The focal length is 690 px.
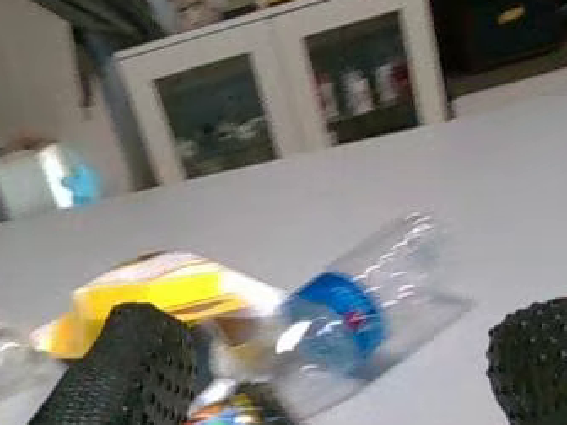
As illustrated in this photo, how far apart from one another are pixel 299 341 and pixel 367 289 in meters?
0.045

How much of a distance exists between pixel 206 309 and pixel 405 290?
102 mm

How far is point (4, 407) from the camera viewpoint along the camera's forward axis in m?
0.389

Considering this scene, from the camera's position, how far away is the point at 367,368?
319mm

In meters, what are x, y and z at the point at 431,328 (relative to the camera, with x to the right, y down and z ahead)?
(0.074, 0.059, 0.339)

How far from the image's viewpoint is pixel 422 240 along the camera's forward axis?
343 mm

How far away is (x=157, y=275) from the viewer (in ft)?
1.137

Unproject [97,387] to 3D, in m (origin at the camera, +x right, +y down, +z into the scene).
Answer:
(-0.021, 0.019, 0.074)

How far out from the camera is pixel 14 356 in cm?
42.7

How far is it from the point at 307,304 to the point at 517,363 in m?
0.212

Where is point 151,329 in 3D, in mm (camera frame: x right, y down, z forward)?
(-18, 16, 92)

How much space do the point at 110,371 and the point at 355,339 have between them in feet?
0.759

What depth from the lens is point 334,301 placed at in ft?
0.999

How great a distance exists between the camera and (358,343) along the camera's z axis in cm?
30.2

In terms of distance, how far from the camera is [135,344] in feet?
0.284

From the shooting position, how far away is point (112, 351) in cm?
8.4
